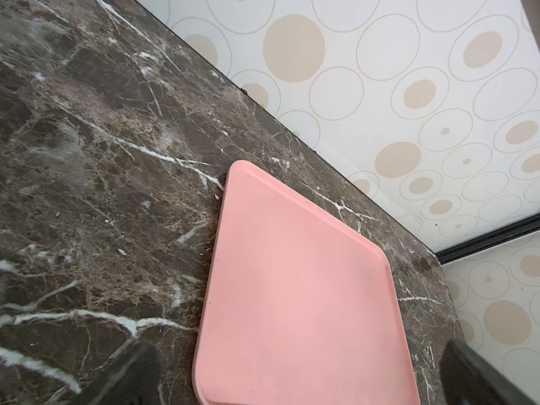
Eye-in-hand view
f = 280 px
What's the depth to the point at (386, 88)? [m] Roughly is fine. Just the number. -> 0.50
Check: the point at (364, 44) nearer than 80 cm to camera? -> Yep
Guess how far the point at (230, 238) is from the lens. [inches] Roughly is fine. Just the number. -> 13
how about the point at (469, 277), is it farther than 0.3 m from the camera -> Yep
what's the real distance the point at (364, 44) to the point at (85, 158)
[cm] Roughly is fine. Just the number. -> 43
